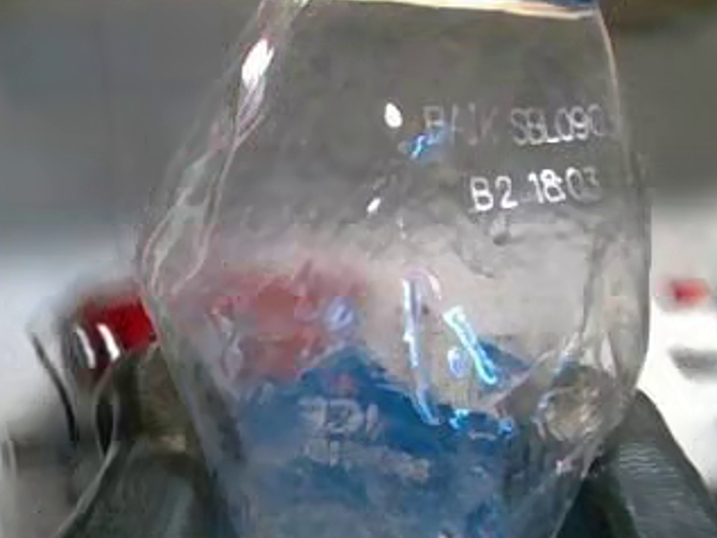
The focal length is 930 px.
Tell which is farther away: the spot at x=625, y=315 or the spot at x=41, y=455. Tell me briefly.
It's the spot at x=41, y=455.
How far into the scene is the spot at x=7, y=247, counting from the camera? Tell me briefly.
I'd estimate 0.851 meters.
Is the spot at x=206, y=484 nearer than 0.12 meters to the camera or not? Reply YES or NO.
YES.
